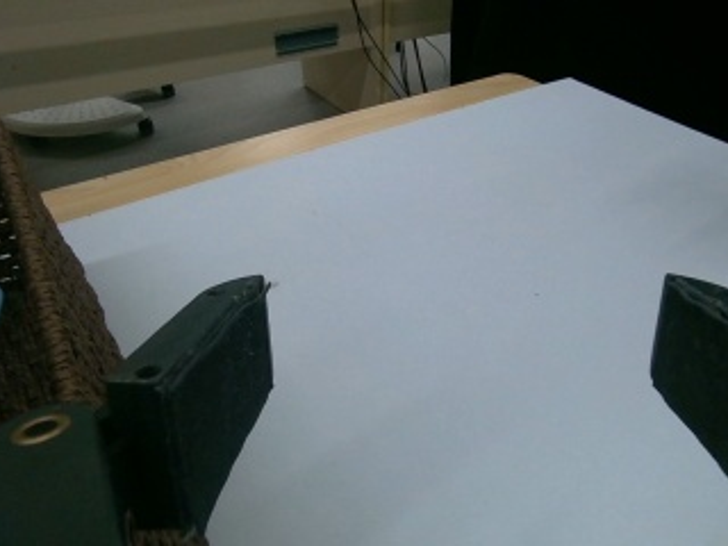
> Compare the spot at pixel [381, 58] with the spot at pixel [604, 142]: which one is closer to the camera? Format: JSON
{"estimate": "spot at pixel [604, 142]"}
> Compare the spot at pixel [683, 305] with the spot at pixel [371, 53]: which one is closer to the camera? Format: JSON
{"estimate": "spot at pixel [683, 305]"}
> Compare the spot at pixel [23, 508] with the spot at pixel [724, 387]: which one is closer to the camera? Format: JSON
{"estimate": "spot at pixel [23, 508]"}
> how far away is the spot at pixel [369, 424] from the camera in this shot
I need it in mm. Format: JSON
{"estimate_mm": 267}
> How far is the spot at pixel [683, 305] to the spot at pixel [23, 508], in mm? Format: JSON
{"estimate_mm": 97}
